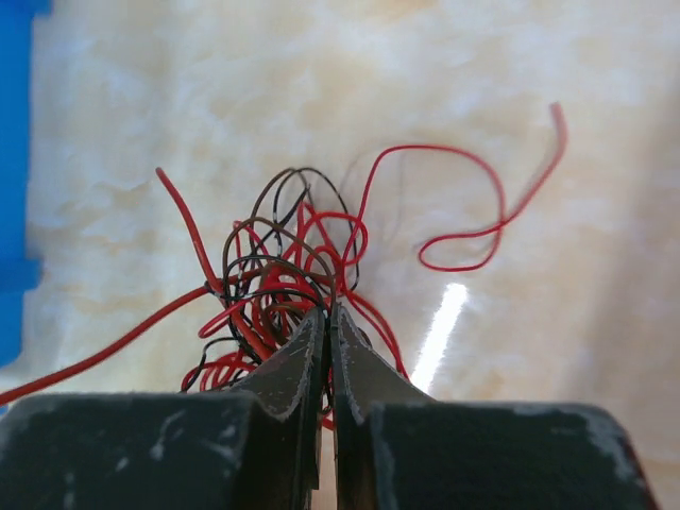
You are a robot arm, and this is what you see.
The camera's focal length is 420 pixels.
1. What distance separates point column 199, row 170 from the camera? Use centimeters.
~21.2 centimeters
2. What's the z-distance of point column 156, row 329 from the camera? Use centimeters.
~22.0 centimeters
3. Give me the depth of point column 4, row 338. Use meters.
~0.207 meters
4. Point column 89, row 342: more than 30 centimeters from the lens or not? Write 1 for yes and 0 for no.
0
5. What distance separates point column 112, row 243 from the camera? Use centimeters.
~21.6 centimeters
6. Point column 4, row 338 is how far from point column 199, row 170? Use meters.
~0.129 meters
